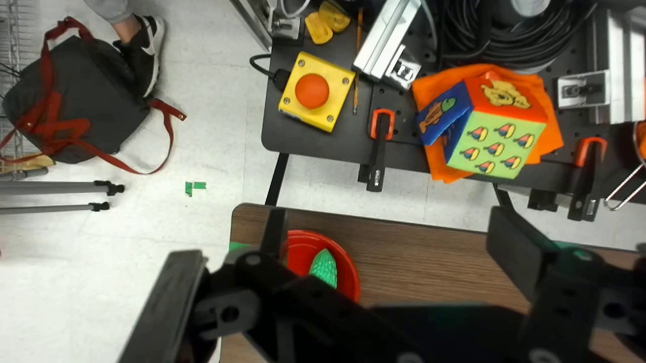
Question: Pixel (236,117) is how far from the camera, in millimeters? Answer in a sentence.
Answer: Looking through the camera, pixel (236,117) is about 1231 millimeters away.

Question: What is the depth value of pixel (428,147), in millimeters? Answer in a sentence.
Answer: The range from the camera to pixel (428,147) is 476 millimeters.

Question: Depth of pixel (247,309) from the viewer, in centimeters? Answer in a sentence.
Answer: In camera coordinates, pixel (247,309) has a depth of 11.3 centimeters.

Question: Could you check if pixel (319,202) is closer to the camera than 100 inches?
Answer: yes

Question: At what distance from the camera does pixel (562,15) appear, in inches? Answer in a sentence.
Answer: The depth of pixel (562,15) is 17.6 inches.

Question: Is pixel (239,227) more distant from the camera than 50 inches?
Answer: no

